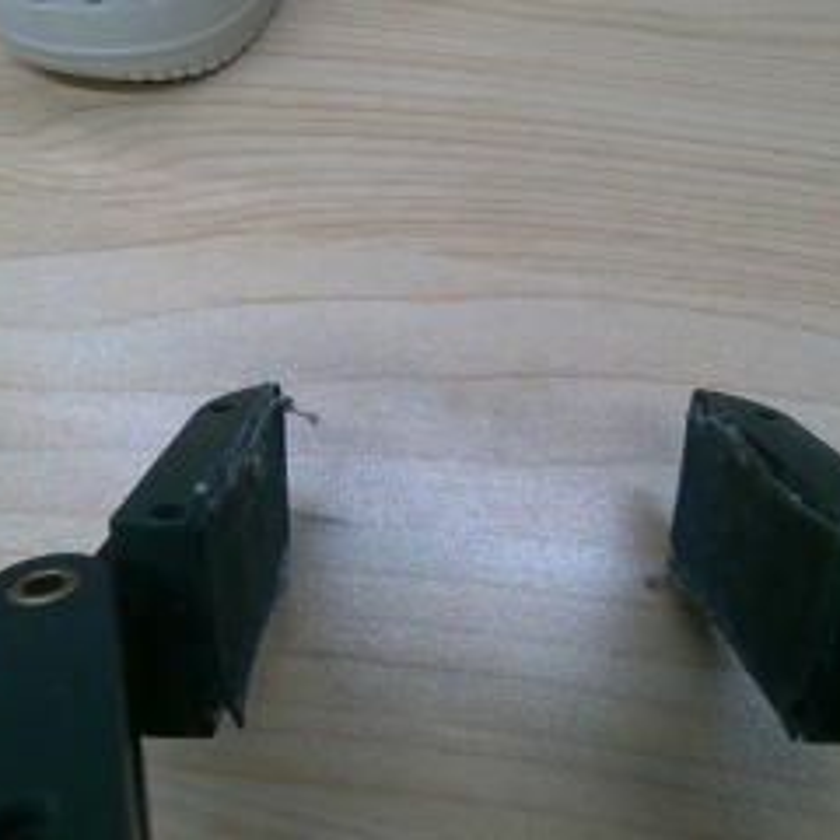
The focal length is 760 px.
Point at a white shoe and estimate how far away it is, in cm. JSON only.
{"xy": [106, 40], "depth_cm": 14.6}
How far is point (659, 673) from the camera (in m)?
0.10
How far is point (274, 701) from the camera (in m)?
0.10
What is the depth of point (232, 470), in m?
0.07
